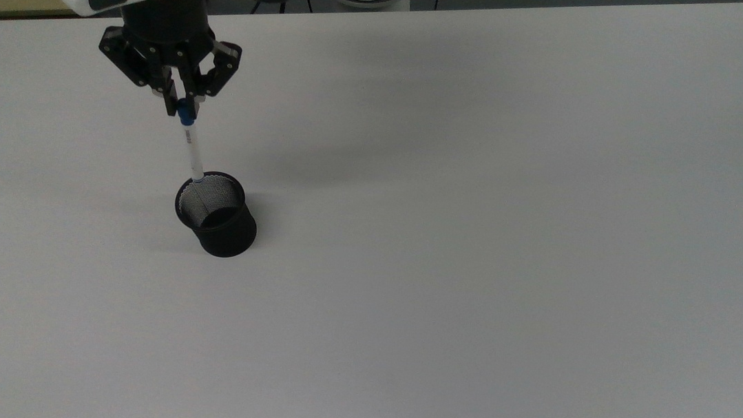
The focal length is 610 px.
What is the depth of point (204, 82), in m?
0.637
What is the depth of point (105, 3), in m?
0.479
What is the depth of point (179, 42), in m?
0.557
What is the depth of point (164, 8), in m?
0.521
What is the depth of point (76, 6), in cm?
46.5
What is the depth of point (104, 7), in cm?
48.1
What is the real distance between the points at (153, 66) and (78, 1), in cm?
13.9
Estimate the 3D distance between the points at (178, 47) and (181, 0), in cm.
6.8
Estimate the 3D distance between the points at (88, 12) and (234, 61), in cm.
14.9
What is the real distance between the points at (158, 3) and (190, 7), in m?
0.027
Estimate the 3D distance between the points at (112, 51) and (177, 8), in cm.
11.2
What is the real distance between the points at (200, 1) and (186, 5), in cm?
1.9
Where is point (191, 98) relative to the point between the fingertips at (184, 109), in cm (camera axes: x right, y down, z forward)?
1.9, -0.5, -3.1
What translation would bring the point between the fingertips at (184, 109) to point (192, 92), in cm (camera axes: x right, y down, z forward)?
2.4, -0.9, -4.0
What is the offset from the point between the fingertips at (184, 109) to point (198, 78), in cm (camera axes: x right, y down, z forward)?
3.0, -2.4, -3.9
